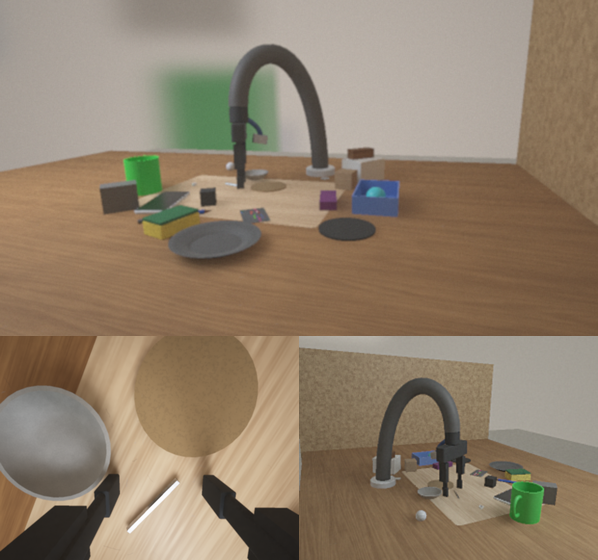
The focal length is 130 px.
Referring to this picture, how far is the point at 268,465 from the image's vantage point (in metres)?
0.124

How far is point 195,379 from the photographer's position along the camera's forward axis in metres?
0.103

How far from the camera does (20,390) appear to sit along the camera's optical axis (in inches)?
3.37

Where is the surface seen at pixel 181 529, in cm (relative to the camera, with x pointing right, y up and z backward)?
(3.2, -8.1, -13.3)

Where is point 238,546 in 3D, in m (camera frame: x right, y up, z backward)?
(0.093, -0.103, -0.140)

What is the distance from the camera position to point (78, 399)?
0.088 meters

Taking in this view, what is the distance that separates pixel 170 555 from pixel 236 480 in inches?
3.98

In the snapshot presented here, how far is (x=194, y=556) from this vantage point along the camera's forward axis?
0.140m

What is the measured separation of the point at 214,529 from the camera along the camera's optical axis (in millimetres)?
135

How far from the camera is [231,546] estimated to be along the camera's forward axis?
0.458ft

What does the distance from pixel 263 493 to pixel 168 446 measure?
0.342ft

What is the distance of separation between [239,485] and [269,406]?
0.240 ft

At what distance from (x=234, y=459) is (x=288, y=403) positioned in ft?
0.209

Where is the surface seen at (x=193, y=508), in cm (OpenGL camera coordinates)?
(4.2, -5.8, -12.9)

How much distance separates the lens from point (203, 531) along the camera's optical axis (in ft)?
0.442

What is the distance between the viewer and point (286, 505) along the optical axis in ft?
0.435

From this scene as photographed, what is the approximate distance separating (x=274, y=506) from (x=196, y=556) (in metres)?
0.093

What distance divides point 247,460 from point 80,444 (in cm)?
14.5
